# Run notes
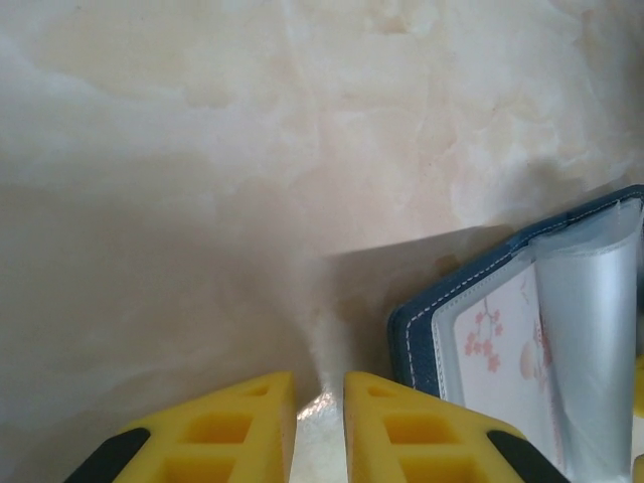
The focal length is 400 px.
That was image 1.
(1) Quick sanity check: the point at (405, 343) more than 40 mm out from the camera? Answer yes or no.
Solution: yes
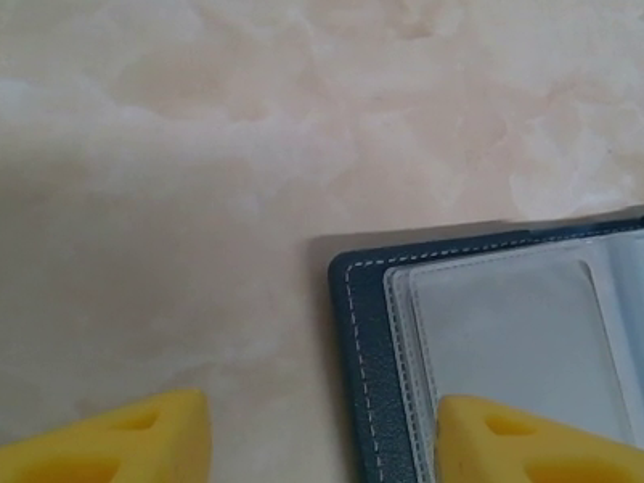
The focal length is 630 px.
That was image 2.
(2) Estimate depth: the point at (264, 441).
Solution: 134 mm
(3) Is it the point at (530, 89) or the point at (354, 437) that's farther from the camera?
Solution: the point at (530, 89)
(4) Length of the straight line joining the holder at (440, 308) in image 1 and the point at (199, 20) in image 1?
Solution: 86 mm
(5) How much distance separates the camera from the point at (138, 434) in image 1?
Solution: 62 mm
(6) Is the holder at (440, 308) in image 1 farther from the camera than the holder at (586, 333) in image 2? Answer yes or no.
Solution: no
